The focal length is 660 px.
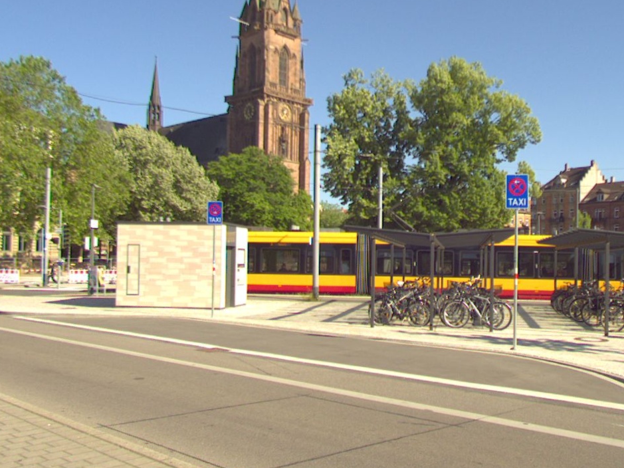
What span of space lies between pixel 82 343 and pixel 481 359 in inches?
309

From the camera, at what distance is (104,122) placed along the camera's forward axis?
231 feet

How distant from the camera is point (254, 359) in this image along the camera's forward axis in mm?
11419

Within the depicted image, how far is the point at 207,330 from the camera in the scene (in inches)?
645

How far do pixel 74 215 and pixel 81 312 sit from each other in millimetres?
45767

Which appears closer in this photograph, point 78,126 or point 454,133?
point 454,133

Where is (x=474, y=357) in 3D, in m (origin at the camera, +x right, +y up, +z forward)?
(2.78, -2.05, 11.07)

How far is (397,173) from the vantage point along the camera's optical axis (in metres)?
64.1

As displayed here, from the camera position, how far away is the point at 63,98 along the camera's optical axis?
226 ft

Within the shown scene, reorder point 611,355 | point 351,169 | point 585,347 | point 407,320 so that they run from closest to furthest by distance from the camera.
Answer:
point 611,355 → point 585,347 → point 407,320 → point 351,169

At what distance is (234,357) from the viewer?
38.0 ft

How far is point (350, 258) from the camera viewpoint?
33.2 m

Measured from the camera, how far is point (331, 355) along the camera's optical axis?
11584 millimetres

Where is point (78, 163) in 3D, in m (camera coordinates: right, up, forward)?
(-21.90, 6.50, 66.11)

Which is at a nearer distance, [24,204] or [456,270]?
[456,270]

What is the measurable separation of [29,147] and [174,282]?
157ft

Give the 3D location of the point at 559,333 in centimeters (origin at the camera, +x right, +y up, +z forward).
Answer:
(627, -245, 1614)

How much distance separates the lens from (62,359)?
10934mm

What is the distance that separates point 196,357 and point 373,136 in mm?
59344

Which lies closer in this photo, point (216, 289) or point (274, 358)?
point (274, 358)

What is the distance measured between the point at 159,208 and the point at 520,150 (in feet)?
128

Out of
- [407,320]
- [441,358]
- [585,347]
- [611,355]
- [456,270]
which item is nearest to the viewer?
[441,358]

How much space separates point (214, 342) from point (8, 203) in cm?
5904
